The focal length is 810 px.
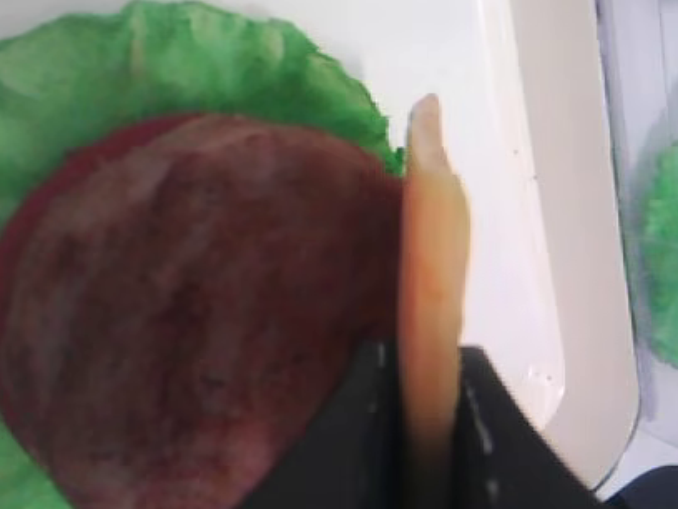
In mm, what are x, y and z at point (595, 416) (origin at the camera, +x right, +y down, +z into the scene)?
(84, 53, 267)

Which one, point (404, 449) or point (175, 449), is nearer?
point (404, 449)

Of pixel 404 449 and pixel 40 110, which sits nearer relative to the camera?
pixel 404 449

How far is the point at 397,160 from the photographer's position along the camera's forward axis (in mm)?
188

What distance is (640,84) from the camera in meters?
0.247

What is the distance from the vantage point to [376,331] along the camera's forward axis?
6.94 inches

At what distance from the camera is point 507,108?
0.757 feet

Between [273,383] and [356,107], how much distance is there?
6.2 cm

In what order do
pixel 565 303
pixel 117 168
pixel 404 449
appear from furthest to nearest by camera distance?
pixel 565 303 > pixel 117 168 > pixel 404 449

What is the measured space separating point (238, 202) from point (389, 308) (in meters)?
0.044

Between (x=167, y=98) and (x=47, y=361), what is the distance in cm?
5.3

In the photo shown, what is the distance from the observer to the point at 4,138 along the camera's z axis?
15.0 centimetres

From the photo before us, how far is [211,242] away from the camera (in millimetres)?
151

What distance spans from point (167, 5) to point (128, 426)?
7.9 centimetres

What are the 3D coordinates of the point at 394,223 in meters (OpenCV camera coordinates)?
(0.011, -0.006, 0.168)

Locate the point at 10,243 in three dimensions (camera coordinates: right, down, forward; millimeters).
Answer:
(-56, -2, 148)

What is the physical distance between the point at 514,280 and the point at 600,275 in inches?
1.05

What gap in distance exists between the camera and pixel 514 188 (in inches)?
9.45

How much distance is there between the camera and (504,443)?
8.8 centimetres

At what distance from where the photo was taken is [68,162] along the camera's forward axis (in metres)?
0.152

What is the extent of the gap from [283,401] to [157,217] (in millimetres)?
49

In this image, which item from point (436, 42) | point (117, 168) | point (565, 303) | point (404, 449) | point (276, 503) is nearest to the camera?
point (276, 503)

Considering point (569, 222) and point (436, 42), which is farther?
point (569, 222)
